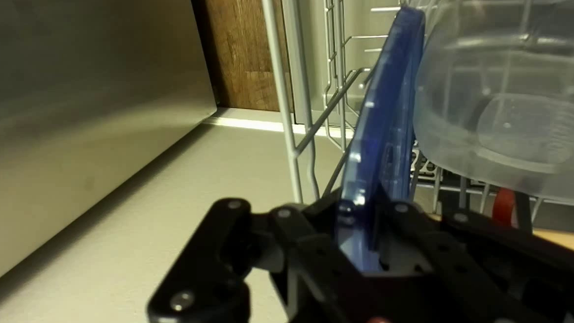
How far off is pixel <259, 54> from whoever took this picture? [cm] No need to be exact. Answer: ~95cm
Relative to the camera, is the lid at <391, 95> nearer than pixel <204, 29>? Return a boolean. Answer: true
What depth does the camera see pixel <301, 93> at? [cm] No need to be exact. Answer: ~72cm
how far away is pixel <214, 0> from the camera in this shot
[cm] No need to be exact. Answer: ~91cm
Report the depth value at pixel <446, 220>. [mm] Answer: ~121mm
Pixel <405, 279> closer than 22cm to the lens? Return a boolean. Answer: true
